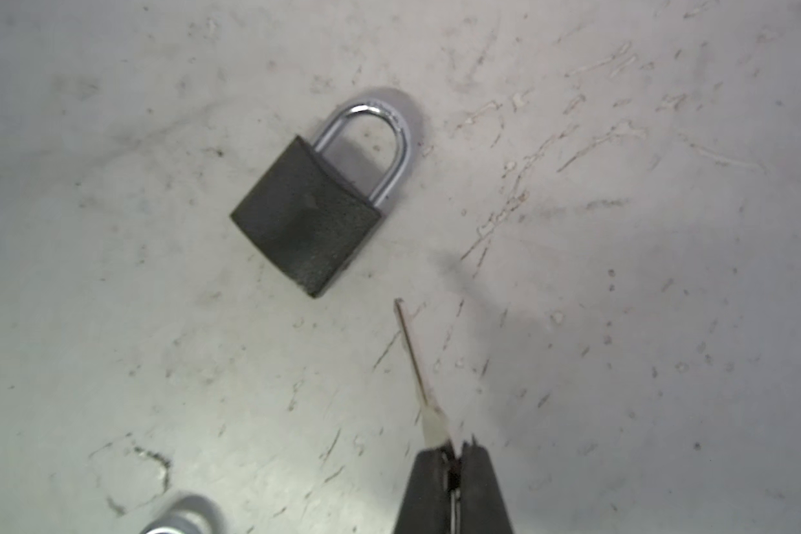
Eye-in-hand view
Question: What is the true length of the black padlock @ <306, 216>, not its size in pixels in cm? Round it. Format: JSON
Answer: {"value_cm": 5}

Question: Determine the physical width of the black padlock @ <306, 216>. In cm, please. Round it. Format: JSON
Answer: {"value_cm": 3}

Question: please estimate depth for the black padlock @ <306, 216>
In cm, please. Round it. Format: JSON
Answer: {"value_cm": 11}

